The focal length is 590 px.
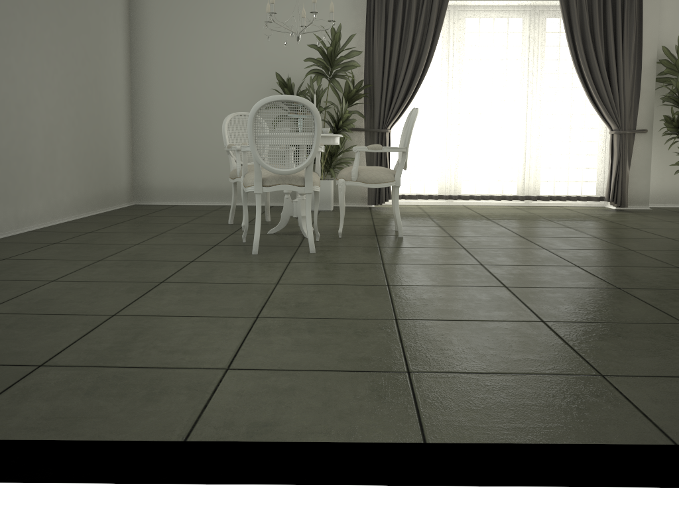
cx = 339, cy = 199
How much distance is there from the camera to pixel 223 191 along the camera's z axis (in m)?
7.33

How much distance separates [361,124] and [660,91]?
12.5 ft

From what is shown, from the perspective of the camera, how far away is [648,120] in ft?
23.3

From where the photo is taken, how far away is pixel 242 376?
184 cm

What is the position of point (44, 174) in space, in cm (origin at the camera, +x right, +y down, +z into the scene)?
(-265, -22, 525)

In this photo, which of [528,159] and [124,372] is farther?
[528,159]

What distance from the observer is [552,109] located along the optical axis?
7.04 m

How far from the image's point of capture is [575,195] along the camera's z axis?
7102mm

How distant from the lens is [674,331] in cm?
233

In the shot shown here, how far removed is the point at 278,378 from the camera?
1821mm

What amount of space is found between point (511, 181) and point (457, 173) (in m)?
0.66

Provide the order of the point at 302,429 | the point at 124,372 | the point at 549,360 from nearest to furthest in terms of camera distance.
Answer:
the point at 302,429
the point at 124,372
the point at 549,360

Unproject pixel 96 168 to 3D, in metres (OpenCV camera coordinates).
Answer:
(-2.62, -0.33, 6.31)

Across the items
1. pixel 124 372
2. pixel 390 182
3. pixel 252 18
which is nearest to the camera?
pixel 124 372

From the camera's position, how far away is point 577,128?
279 inches

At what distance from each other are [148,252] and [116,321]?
5.43 feet

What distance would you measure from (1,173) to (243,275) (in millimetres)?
2581

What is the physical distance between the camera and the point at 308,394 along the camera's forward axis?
171cm

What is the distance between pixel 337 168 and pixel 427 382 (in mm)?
5137

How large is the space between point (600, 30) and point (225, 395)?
21.8ft

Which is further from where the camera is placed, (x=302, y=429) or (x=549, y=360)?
(x=549, y=360)

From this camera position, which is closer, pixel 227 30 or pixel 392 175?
pixel 392 175

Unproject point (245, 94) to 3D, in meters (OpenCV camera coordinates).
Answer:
(-1.17, -1.29, 7.22)
